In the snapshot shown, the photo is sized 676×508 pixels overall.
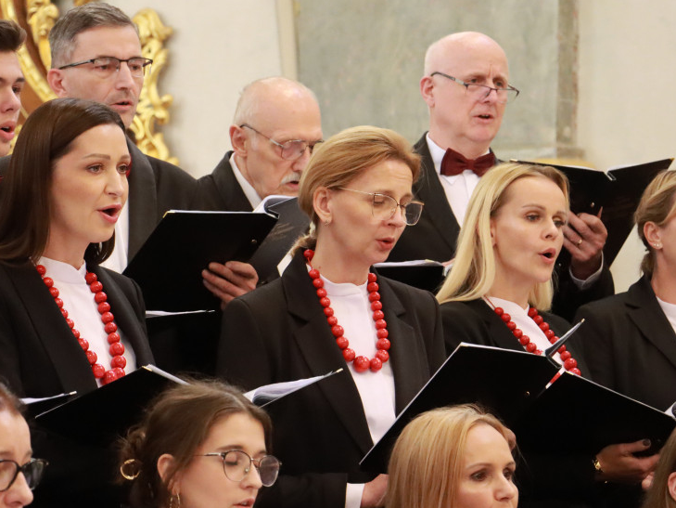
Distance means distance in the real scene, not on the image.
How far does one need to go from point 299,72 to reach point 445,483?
6503 mm

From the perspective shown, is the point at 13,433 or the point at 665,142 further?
the point at 665,142

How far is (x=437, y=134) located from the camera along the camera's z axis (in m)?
9.68

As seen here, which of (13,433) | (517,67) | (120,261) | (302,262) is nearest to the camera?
(13,433)

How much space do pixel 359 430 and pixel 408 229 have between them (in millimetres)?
2563

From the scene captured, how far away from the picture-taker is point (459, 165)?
9.35 meters

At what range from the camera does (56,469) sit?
5.61 m

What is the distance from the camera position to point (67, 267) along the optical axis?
6218mm

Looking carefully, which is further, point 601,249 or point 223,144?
point 223,144

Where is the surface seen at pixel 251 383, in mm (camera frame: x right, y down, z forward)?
(-193, 288, 6322)

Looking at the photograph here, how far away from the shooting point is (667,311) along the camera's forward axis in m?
8.09

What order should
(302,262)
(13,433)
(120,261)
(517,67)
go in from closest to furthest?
(13,433) → (302,262) → (120,261) → (517,67)

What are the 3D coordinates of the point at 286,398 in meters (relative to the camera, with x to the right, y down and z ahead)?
(-0.11, 0.32, 6.21)

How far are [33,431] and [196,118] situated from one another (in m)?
7.20

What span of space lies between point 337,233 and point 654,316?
151cm

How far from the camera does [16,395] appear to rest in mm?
5553

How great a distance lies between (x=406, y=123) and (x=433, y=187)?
2.76 meters

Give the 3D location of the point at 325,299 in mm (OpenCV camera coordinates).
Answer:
(-31, 107, 6672)

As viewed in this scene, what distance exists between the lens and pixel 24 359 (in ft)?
19.2

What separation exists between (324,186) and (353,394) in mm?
663

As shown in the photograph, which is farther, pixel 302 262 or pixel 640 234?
pixel 640 234

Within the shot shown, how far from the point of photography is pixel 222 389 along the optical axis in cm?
580

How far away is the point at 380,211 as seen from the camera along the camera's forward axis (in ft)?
21.9
